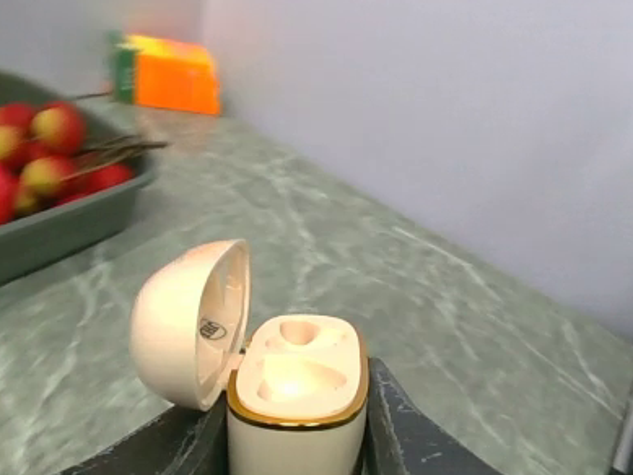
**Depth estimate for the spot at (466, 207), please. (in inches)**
31.1

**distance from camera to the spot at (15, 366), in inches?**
16.6

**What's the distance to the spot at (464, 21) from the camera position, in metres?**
0.732

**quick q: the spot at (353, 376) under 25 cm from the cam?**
yep

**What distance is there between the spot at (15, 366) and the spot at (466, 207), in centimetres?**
54.7

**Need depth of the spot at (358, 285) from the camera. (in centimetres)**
62.7

